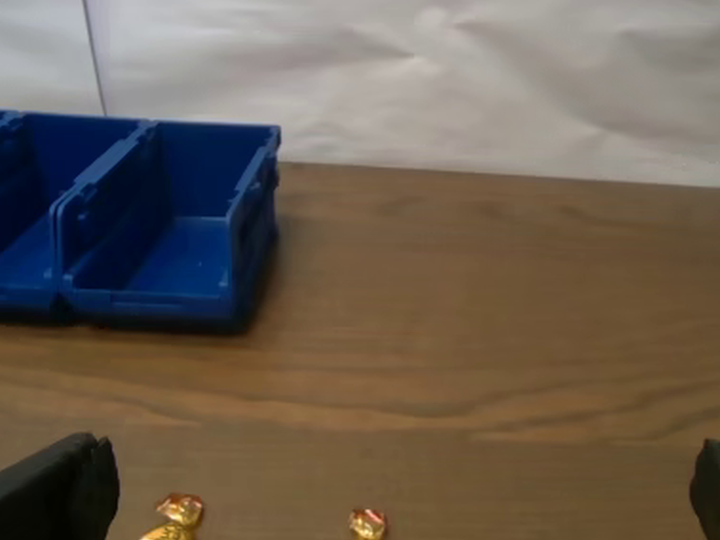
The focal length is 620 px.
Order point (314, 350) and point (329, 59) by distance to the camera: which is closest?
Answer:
point (314, 350)
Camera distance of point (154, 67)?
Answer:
57.0cm
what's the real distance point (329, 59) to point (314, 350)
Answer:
29.6cm
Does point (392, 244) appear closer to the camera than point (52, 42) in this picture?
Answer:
yep
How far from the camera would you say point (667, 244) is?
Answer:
49.7cm
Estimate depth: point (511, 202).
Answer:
55.6cm
